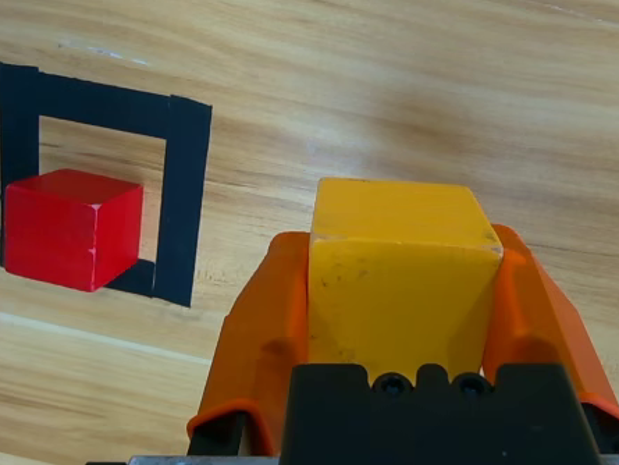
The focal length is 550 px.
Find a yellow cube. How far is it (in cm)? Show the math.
Location: (405, 255)
Endpoints: (309, 277), (491, 287)
Apparent span = √((491 - 309)² + (287 - 277)²) = 182 px
Actual span ≈ 4.2 cm
Depth = focal length × actual span / apparent span = 550 × 4.2 / 182 = 12.7 cm
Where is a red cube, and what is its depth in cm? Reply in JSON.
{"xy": [71, 220], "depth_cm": 22.2}
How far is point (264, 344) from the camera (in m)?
0.101
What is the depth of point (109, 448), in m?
0.305
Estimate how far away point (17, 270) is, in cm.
23.2
